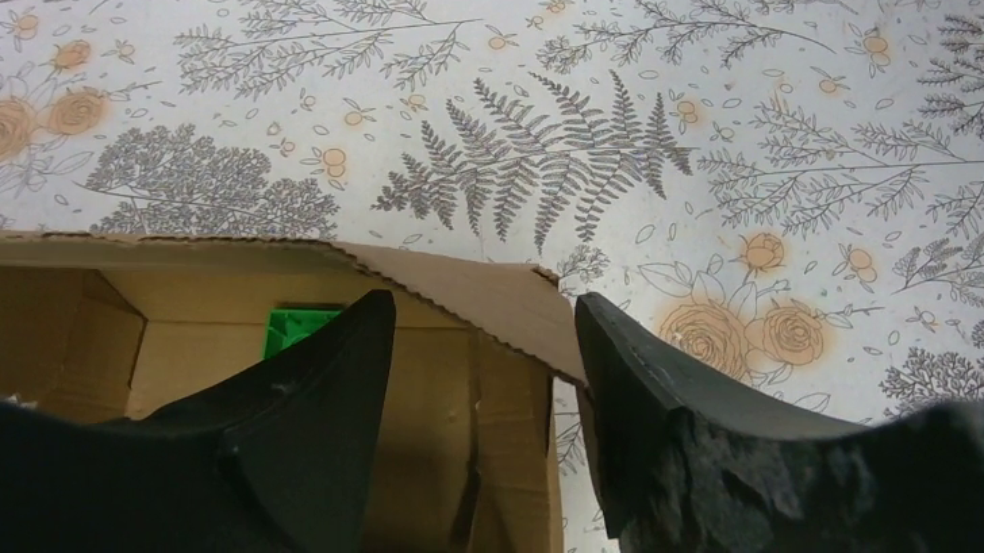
Q: What's the z-distance of the box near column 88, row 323 from the camera, in inches? Digits only.
A: 9.0
Q: Figure out whether the box lies left or right of the hand.
A: left
